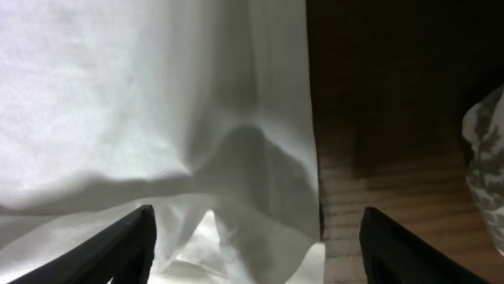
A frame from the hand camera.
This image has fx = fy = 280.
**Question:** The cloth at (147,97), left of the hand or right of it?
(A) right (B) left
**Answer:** B

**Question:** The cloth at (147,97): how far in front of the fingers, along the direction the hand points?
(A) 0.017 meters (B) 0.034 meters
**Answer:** B

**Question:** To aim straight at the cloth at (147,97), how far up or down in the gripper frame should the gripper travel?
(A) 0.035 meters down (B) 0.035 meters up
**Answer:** B

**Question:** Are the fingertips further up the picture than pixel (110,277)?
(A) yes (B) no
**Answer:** A

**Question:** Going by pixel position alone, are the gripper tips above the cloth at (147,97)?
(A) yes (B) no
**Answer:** B

